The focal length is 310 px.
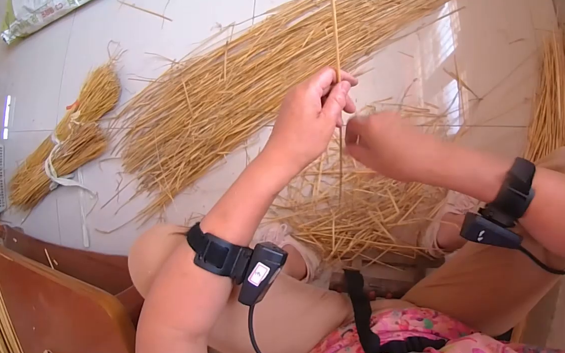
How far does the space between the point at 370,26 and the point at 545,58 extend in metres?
0.50

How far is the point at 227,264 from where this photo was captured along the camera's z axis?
29.9cm

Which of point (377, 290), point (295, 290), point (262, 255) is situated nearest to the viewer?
point (262, 255)

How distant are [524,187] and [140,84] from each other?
919 millimetres

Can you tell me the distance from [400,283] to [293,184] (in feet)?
1.10

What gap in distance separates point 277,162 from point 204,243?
0.11m

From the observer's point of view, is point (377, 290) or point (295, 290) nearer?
point (295, 290)

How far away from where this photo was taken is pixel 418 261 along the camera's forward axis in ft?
2.20

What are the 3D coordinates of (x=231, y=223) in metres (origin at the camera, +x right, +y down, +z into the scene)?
(-0.050, 0.047, 0.299)

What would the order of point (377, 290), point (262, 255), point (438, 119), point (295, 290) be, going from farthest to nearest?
point (438, 119)
point (377, 290)
point (295, 290)
point (262, 255)

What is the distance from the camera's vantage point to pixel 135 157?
793 mm

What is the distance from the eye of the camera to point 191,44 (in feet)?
2.55

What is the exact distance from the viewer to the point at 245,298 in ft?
1.02

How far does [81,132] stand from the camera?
2.547 ft

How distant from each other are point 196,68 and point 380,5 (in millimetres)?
501

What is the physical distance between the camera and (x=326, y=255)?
0.69m

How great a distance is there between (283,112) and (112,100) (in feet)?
2.35

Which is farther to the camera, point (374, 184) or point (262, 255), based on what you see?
point (374, 184)

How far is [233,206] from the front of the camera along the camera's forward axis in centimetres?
30.1

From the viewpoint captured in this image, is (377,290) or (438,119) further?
(438,119)

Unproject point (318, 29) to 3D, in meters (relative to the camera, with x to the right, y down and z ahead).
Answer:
(0.079, -0.351, 0.675)

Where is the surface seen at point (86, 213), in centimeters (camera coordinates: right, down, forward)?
(-64.9, 14.2, 86.9)

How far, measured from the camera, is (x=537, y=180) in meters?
0.23
